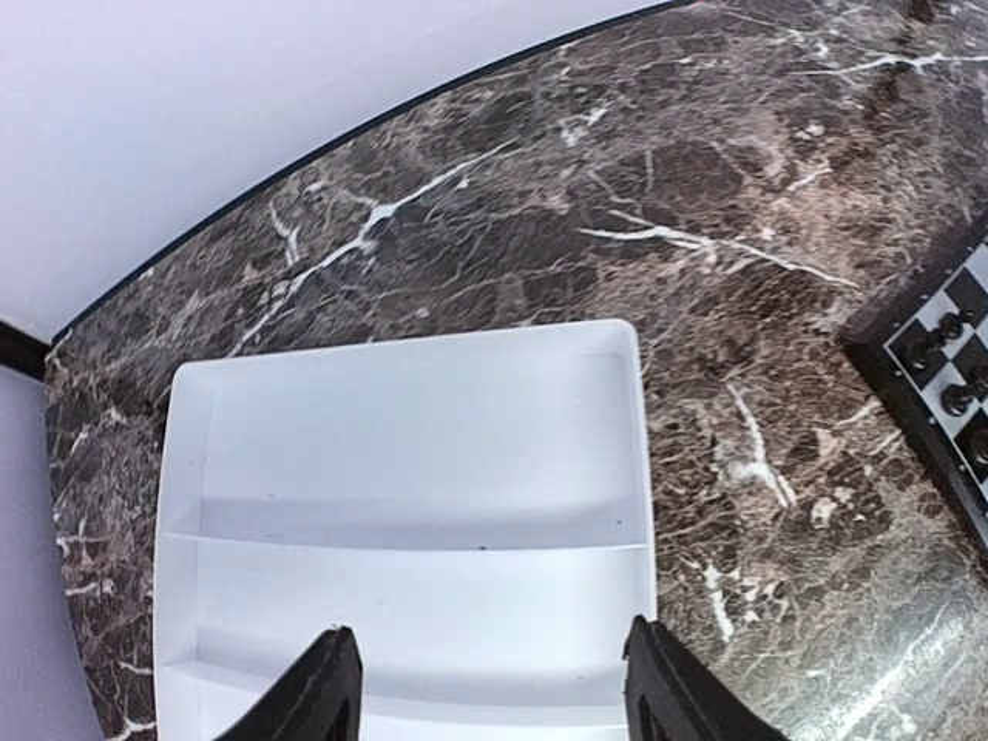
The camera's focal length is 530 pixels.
(1) To grab the white tray located at (437,494), do I steer left or right? Tell me briefly.
Solution: Looks like left.
(2) Along the viewing direction, how far away is the white tray located at (437,494), in mm? Tell me briefly.
Solution: I'd say 266 millimeters.
